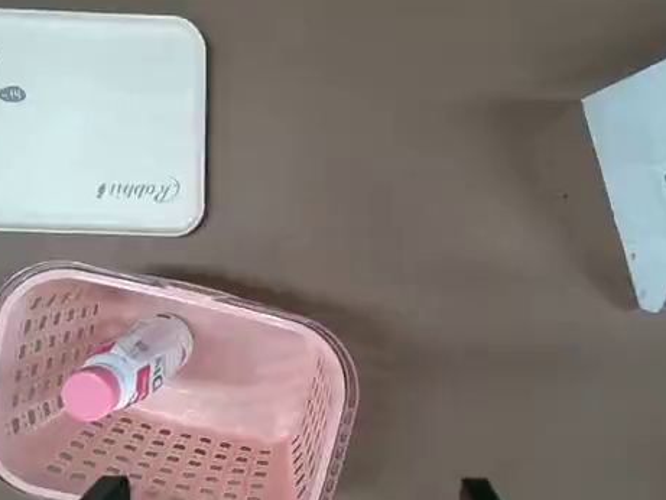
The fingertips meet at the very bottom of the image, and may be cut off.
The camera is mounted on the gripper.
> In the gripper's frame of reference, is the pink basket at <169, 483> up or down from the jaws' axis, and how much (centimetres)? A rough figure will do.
16 down
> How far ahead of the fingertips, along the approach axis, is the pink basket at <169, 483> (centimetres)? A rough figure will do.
34
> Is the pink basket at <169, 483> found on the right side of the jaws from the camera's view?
Nope.
